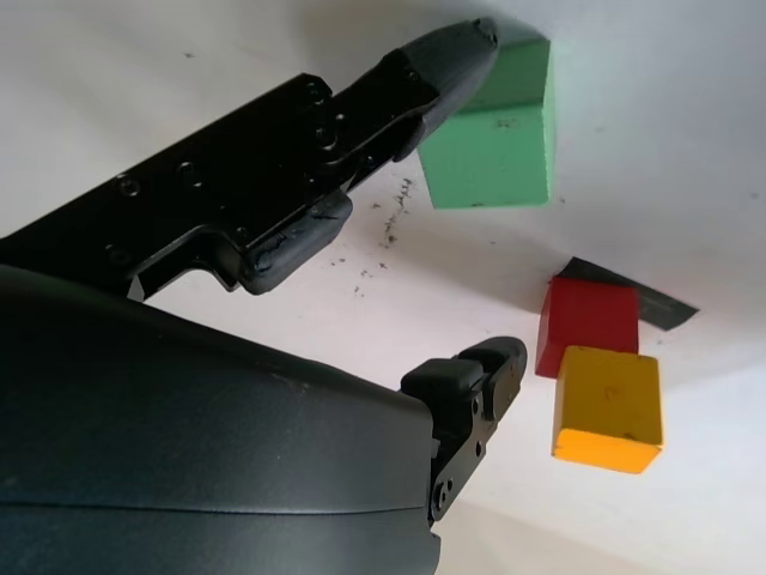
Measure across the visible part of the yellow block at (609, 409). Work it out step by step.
Actual size ≈ 6.0 cm
Endpoints: (602, 466), (618, 352)
Size in the image = √((618 − 602)² + (466 − 352)²) = 115 px
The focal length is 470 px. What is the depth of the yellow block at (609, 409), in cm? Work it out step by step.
Distance from the camera = focal length × actual size ÷ size in the image = 470 × 6.0 ÷ 115 = 24.5 cm
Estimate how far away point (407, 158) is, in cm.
25.2
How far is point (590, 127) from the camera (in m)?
0.208
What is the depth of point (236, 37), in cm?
21.9
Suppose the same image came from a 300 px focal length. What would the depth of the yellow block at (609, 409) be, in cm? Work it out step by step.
Distance from the camera = focal length × actual size ÷ size in the image = 300 × 6.0 ÷ 115 = 15.7 cm
